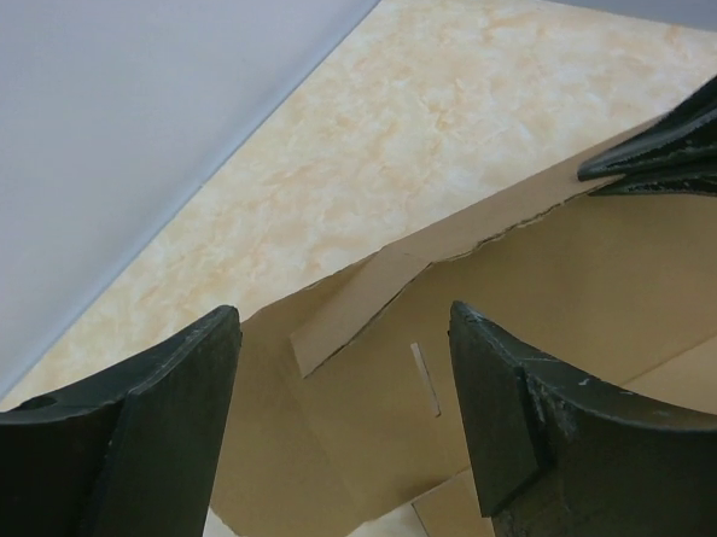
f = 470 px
Q: Under 10 cm from my fingertips to the cardboard @ <607, 284>?
(A) Yes (B) No
A: B
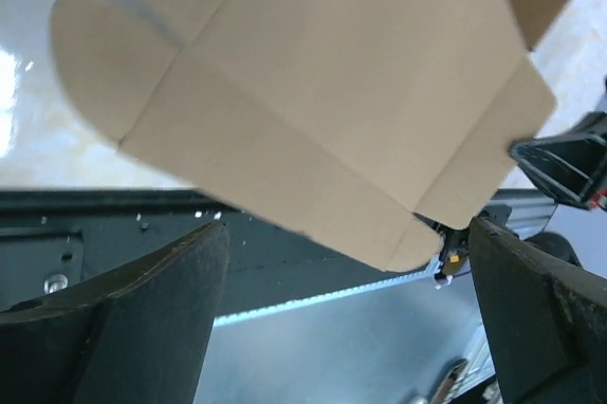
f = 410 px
Q: Under 30 cm from my fingertips to the cardboard @ <342, 85>?
(A) No (B) Yes
A: B
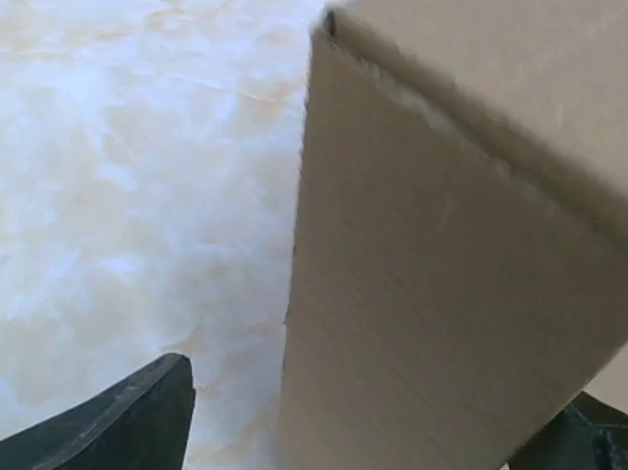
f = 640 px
Q: Under 16 cm from my fingertips to the cardboard @ <537, 106>?
(A) Yes (B) No
A: A
